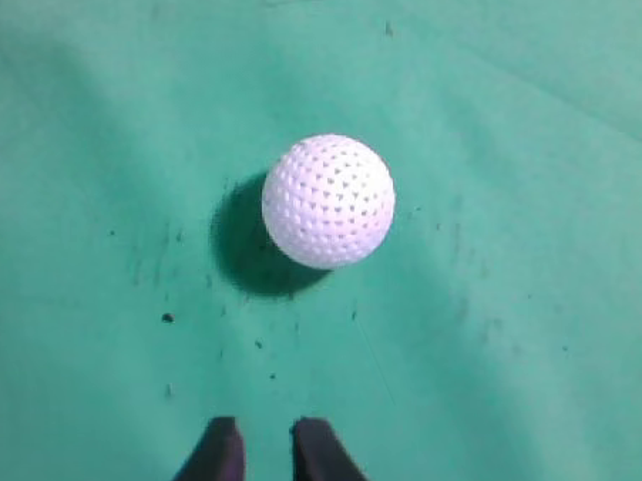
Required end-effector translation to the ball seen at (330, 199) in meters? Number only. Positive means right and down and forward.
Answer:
[0.022, -0.007, 0.091]
